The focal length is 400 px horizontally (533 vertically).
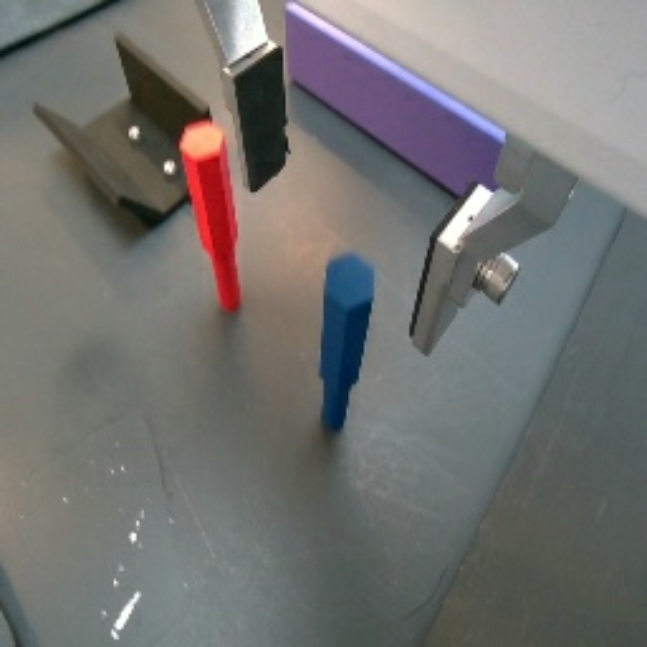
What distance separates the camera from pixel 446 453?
23.6cm

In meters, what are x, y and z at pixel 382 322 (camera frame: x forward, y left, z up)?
(0.275, -0.046, 0.000)

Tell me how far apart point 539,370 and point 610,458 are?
76 millimetres

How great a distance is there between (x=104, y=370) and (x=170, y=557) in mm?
103

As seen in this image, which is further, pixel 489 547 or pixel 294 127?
pixel 294 127

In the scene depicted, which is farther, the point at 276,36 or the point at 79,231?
the point at 276,36

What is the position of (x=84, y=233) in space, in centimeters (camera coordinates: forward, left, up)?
(30.3, 17.9, 5.2)

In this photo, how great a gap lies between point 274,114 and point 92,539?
0.620 feet

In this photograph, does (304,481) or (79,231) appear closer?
(304,481)

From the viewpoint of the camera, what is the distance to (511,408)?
24.9 centimetres

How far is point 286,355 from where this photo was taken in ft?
0.859

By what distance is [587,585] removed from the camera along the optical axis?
161 mm

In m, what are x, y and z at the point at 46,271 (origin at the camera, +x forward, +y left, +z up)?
(0.286, 0.197, 0.028)

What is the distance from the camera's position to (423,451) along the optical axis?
0.236 meters

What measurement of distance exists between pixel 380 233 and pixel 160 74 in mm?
201

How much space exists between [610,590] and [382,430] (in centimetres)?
11.8

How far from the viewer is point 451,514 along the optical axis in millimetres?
220

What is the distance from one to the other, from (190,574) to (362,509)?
95 mm

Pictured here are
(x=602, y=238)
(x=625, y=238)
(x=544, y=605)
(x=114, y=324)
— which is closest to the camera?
(x=544, y=605)

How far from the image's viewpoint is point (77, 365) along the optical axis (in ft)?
0.835

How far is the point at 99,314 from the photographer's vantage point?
272 mm

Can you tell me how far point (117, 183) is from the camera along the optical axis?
289 millimetres

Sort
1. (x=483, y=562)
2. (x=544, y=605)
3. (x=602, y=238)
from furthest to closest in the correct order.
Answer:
(x=602, y=238) → (x=483, y=562) → (x=544, y=605)
